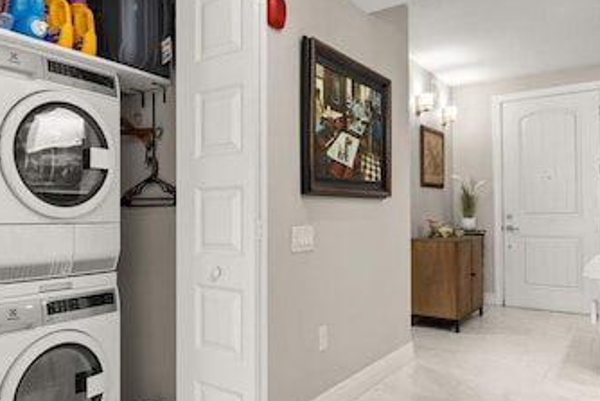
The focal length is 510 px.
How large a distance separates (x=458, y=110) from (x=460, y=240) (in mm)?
2253

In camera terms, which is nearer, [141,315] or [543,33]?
[141,315]

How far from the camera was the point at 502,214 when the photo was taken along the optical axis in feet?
20.3

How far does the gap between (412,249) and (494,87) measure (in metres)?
2.57

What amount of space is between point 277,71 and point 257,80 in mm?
815

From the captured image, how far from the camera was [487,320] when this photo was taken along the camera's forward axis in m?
5.30

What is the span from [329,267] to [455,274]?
7.00ft

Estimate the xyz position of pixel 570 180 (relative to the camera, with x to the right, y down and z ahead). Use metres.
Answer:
(2.68, -0.19, 5.87)

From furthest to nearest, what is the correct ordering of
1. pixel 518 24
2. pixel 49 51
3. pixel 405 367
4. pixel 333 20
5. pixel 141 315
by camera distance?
1. pixel 518 24
2. pixel 405 367
3. pixel 333 20
4. pixel 141 315
5. pixel 49 51

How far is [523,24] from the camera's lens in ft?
14.8

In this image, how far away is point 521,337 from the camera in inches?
185

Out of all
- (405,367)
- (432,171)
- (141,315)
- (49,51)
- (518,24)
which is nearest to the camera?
(49,51)

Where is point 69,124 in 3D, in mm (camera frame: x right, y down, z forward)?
(-827, -272, 1722)

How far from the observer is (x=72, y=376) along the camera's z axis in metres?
1.74

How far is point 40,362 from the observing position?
1.63 metres

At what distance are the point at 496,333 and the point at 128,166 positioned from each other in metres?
3.73

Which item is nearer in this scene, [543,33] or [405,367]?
[405,367]

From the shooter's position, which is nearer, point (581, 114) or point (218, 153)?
point (218, 153)

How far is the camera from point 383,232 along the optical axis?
348cm

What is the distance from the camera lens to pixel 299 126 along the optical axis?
259cm

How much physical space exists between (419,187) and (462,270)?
0.95 meters

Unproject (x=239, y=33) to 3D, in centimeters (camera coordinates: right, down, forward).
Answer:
(-21, -54, 168)

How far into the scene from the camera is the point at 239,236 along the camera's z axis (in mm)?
1673
